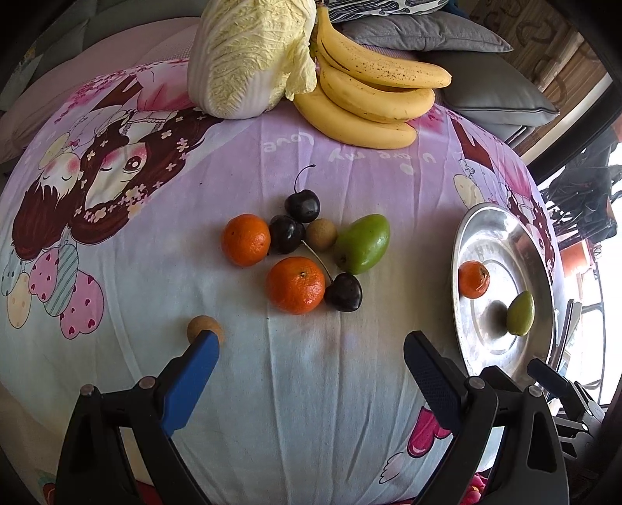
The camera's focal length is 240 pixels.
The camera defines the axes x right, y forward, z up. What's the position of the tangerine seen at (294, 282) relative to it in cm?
(-1.0, 15.3, -1.0)
